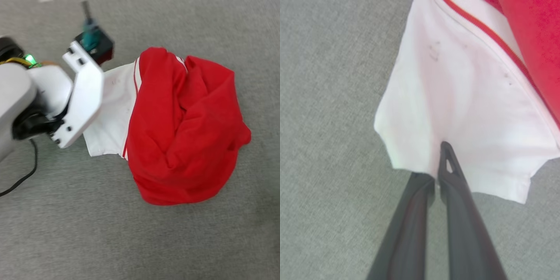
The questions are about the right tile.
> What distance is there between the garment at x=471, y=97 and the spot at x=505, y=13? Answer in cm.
Roughly 5.3 cm
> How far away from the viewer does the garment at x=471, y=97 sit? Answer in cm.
Roughly 12.2 cm
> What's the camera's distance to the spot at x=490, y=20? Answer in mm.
Roughly 115 mm
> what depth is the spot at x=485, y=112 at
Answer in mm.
Roughly 123 mm
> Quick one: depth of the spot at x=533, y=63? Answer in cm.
Roughly 9.9 cm
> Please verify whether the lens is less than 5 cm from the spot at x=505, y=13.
No
